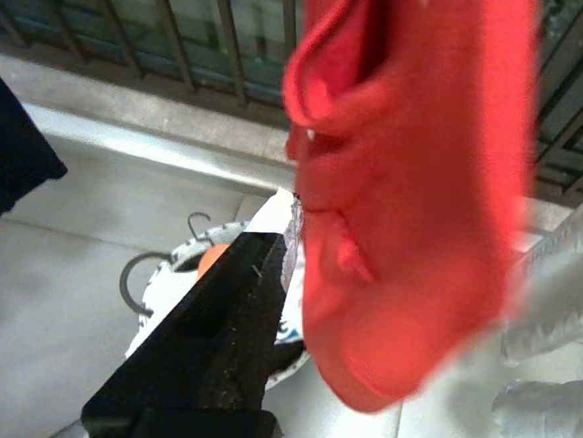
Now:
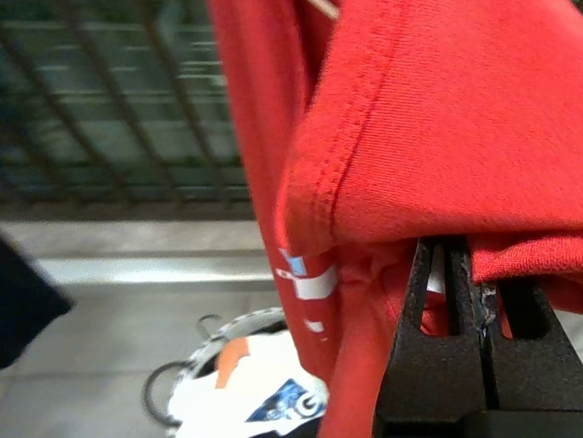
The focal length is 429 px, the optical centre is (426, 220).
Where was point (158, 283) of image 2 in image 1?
[152, 160]
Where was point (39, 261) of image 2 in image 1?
[31, 106]
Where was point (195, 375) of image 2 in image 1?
[175, 269]
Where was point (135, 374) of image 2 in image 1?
[114, 245]
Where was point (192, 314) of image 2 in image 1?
[181, 201]
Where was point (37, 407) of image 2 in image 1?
[11, 252]
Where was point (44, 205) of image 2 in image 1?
[44, 47]
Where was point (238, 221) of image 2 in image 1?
[249, 121]
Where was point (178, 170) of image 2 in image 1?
[196, 50]
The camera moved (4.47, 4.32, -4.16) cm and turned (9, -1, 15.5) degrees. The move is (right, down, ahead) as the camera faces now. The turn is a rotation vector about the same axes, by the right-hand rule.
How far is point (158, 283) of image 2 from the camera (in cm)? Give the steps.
Same point in image 1: (152, 160)
Lens distortion: small
With the camera's turn undone = (152, 160) rotated by (-9, 1, -15.5) degrees = (164, 301)
Disparity in y = 301 - 283 = 18 px
Pixels from centre = 301 - 220 = 81 px
Depth = (focal length * move down - pixels from centre * move ahead) / disparity = (429 * 4.32 - 81 * (-4.16)) / 18 = (1853.28 - (-336.96)) / 18 = 2190.24 / 18 = 121.7 cm
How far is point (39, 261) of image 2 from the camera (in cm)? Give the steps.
Same point in image 1: (31, 106)
Lens distortion: too large to triangulate
Depth by eye: about 106.0 cm
